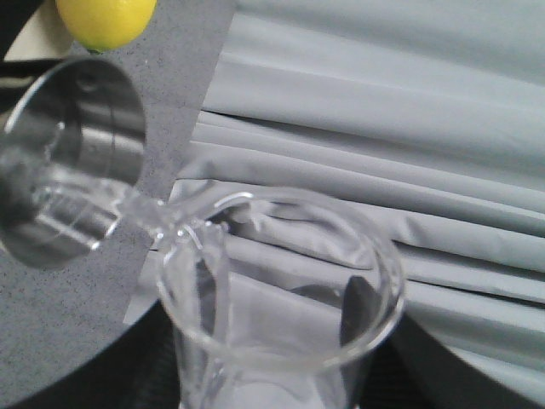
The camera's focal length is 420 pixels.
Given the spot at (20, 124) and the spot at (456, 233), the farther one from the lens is the spot at (456, 233).
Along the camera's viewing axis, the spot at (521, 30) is 0.652 m out.
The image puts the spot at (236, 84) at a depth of 0.667 m.
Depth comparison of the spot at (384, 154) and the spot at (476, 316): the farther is the spot at (384, 154).
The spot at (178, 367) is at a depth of 0.095 m.
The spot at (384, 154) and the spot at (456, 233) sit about 0.159 m from each other.
